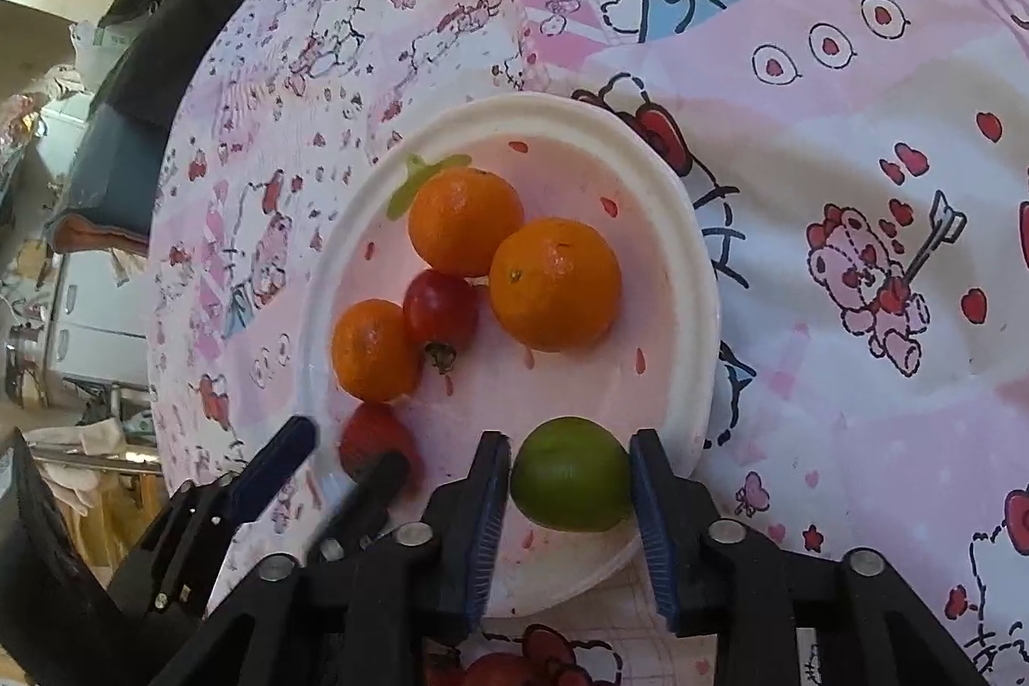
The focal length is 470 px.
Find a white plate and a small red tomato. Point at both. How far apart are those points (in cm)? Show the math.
White plate: at (570, 160), depth: about 16.5 cm
Small red tomato: at (439, 305), depth: about 17.2 cm
Difference in the image plane: about 7.2 cm
Depth difference = 17.2 - 16.5 = 0.7 cm
Total distance = sqrt(difference in the image plane^2 + depth difference^2) = sqrt(7.2^2 + 0.7^2) = 7.2 cm
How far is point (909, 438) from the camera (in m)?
0.099
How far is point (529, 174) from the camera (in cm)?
17.9
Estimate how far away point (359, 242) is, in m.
0.215
